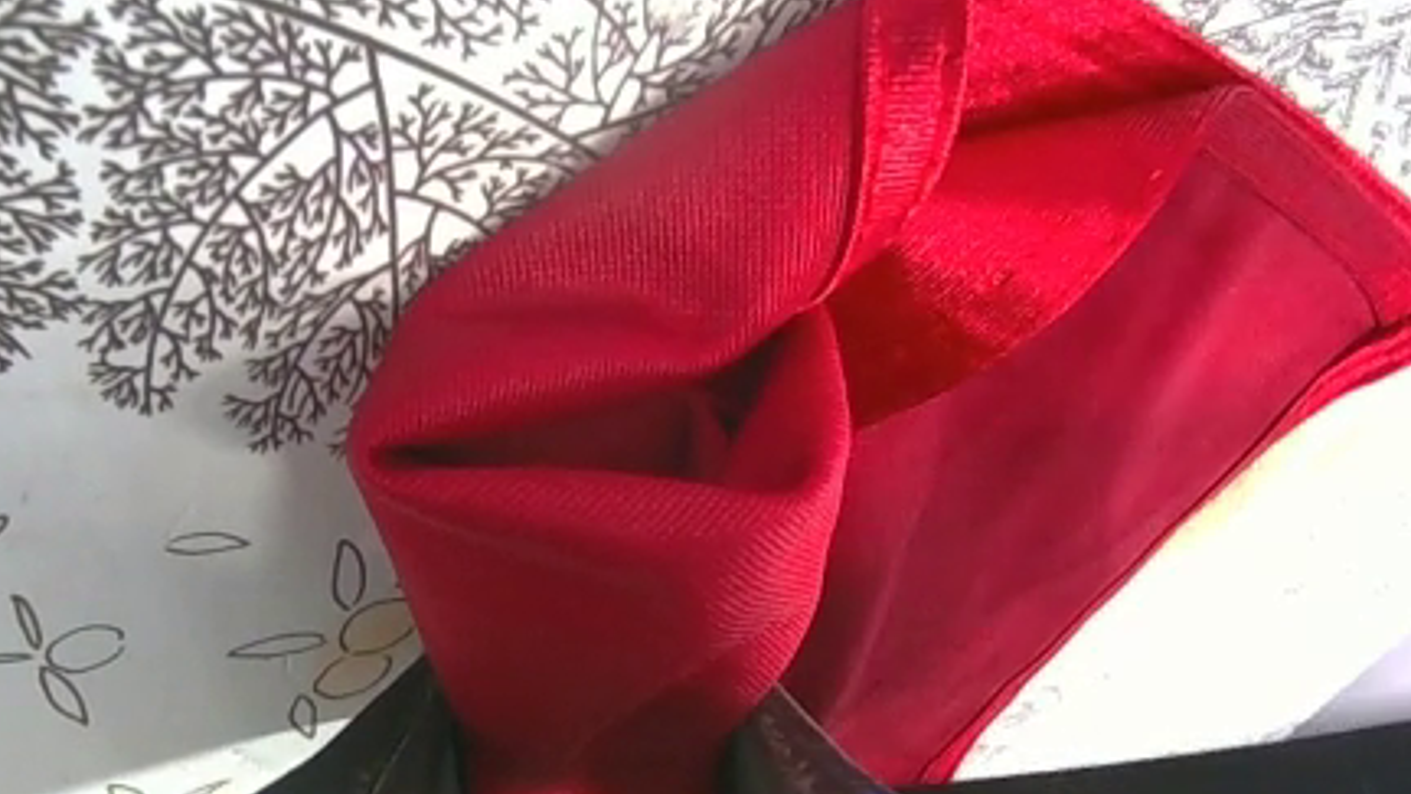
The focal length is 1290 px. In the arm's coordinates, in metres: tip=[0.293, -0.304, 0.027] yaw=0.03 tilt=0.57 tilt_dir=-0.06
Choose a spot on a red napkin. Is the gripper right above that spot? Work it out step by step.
Red napkin: at (834, 390)
Where the gripper would land: (589, 689)
Gap right in the picture ≈ 0.020 m
Gap up in the picture ≈ 0.047 m
Picture right, in the arm's axes = (cos(yaw), sin(yaw)) = (cos(0.03), sin(0.03)) = (1.000, 0.030)
Picture up, in the arm's axes = (-sin(yaw), cos(yaw)) = (-0.030, 1.000)
Move = gap right × picture right + gap up × picture up = 0.020 × (1.000, 0.030) + 0.047 × (-0.030, 1.000) = (0.019, 0.048) m
New position = tip + move = (0.293, -0.304) + (0.019, 0.048) = (0.312, -0.256) m
Distance to move = √(0.019² + 0.048²) = 0.052 m
Lined up (within 0.02 m)? 0.052 ≥ 0.02, so no
